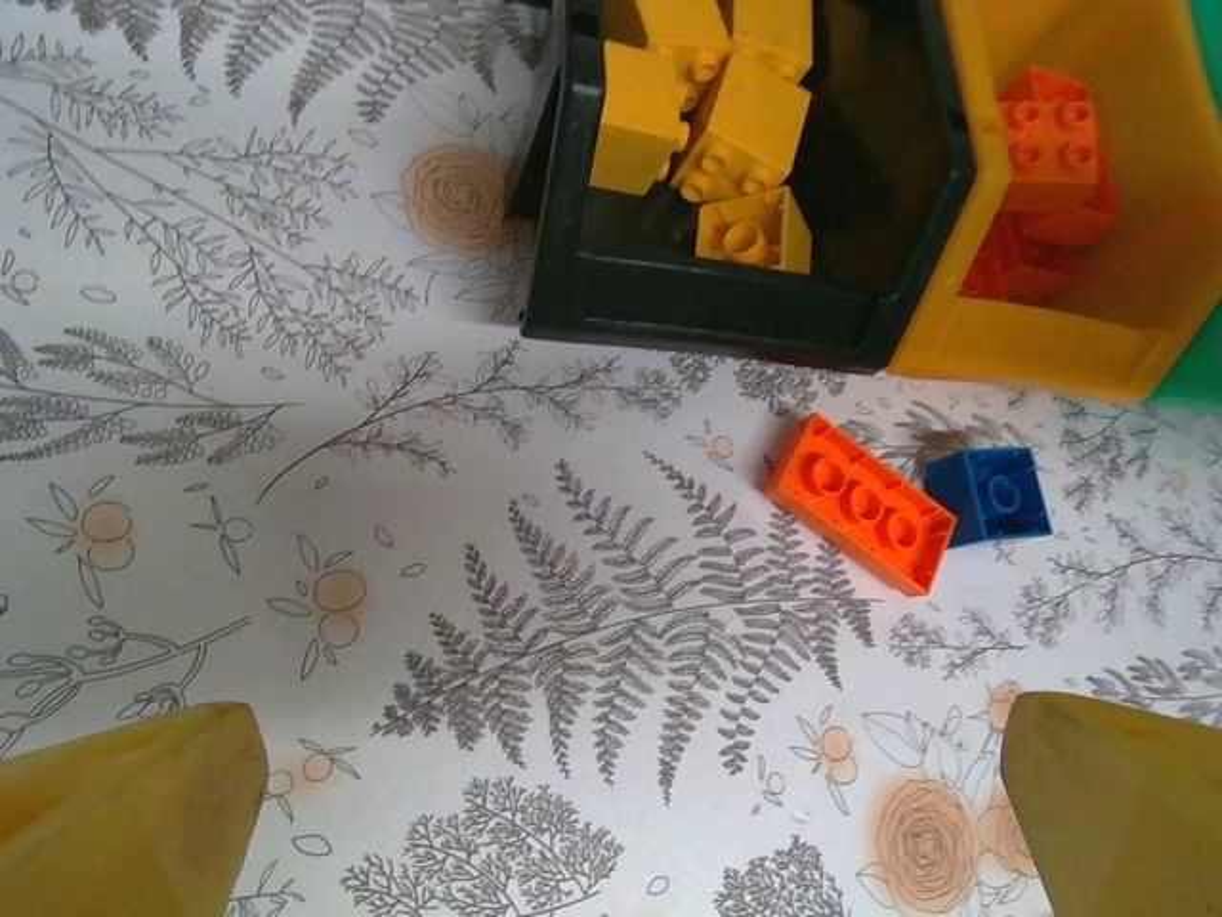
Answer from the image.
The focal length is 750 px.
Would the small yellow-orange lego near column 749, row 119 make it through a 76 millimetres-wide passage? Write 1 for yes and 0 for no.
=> 1
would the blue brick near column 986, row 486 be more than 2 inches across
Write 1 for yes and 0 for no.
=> 0
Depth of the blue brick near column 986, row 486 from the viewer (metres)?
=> 0.254
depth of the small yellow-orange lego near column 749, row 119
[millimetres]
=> 244
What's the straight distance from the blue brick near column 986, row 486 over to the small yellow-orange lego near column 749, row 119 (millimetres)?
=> 147
